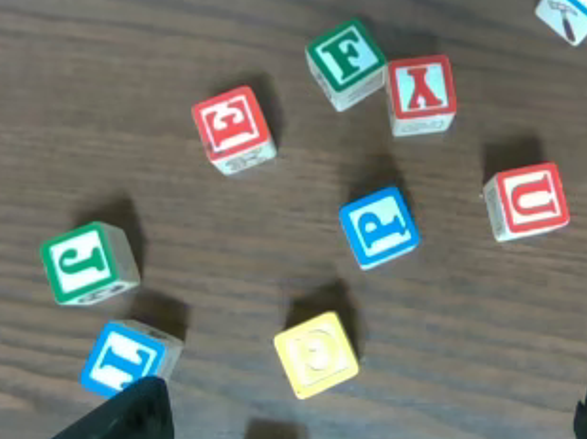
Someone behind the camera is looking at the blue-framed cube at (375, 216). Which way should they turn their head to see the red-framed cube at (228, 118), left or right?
left
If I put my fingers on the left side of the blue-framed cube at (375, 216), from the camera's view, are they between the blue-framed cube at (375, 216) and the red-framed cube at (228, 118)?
yes
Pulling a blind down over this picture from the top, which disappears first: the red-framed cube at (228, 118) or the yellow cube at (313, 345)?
the red-framed cube
